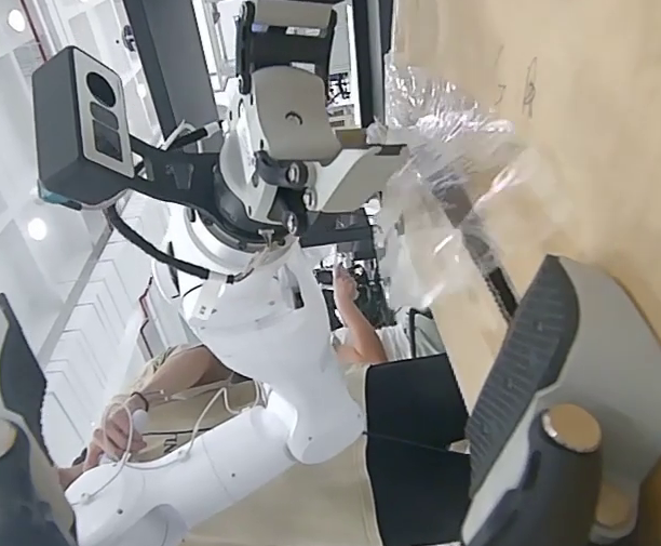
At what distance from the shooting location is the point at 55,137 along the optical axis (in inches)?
8.89

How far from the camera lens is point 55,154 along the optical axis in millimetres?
224

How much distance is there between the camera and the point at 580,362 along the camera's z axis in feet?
0.275

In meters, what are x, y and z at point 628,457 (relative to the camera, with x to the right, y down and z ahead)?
(0.045, 0.028, 0.082)

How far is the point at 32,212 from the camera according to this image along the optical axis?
4.940 meters

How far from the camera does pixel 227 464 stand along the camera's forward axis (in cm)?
61.7

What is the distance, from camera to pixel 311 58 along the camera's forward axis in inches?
10.22

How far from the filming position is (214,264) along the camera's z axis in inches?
14.10

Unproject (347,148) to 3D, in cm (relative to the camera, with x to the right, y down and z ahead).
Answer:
(0.8, -5.8, 24.6)

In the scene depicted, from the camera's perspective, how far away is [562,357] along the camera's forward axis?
0.084m

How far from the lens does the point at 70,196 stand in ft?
0.779

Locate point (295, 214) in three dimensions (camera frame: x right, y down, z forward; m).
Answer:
(-0.019, -0.030, 0.282)
